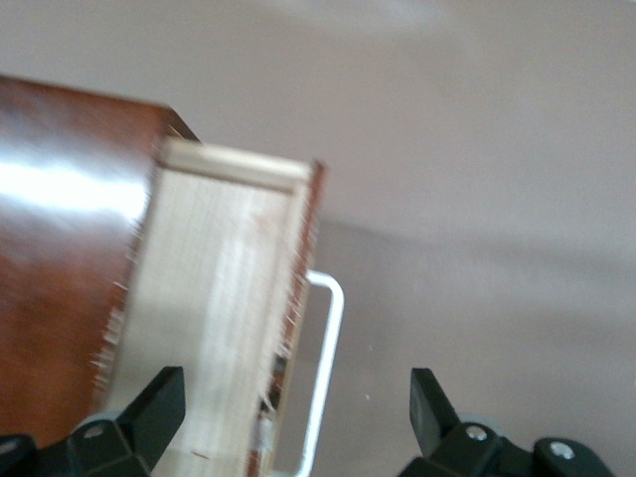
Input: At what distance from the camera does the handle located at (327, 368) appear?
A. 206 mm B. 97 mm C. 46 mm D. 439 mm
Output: D
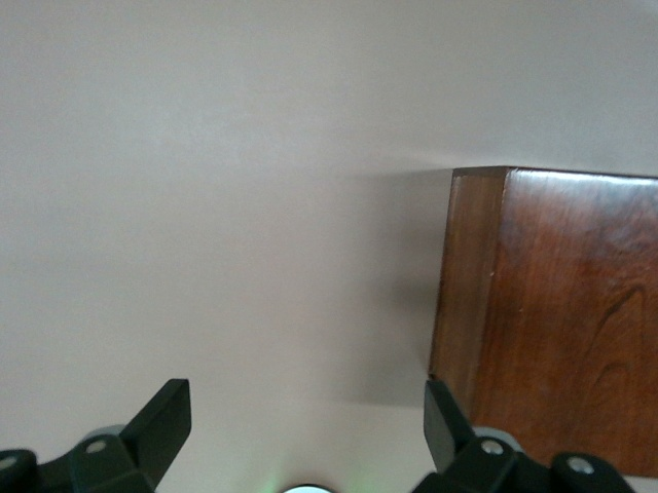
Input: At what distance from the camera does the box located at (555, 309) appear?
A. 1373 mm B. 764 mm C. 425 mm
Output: C
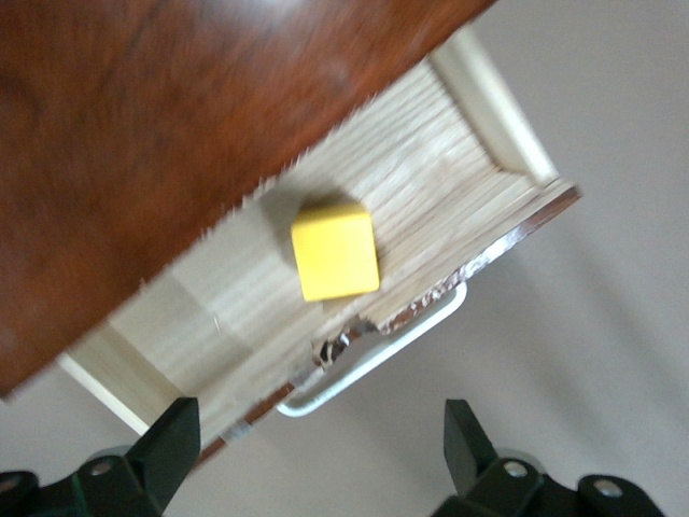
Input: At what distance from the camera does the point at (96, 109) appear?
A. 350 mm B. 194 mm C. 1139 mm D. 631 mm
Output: B
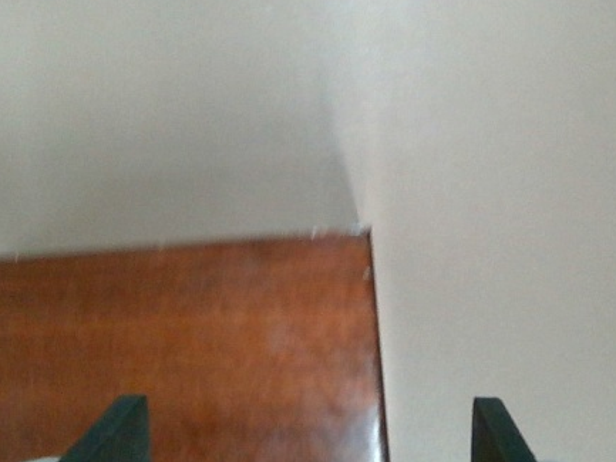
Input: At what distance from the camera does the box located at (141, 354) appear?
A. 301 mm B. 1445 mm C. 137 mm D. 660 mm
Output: A
